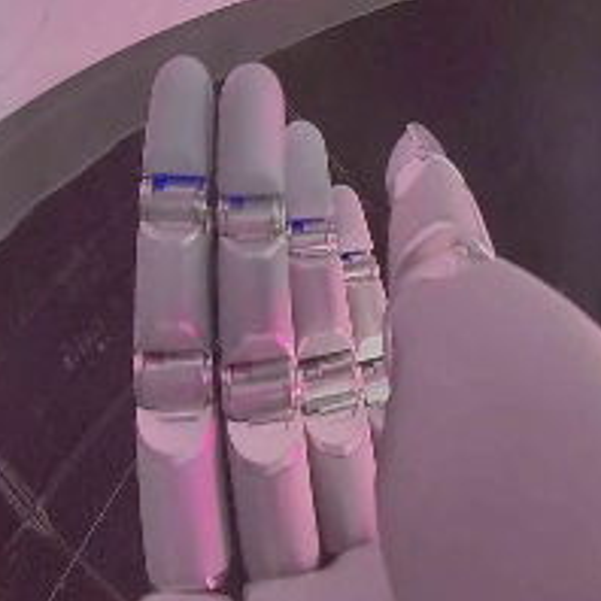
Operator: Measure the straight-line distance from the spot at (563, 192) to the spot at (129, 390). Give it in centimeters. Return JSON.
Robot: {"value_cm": 118.9}
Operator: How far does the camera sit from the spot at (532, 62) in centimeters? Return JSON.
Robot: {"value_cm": 92.4}
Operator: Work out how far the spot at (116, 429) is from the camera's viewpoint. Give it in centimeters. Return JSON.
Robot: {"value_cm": 72.2}
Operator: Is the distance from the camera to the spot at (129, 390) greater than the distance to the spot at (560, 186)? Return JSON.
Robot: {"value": false}
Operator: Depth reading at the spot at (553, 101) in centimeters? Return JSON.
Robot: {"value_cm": 94.0}
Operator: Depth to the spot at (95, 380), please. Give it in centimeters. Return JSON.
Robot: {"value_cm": 72.4}
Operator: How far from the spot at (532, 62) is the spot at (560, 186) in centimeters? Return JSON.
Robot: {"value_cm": 31.9}
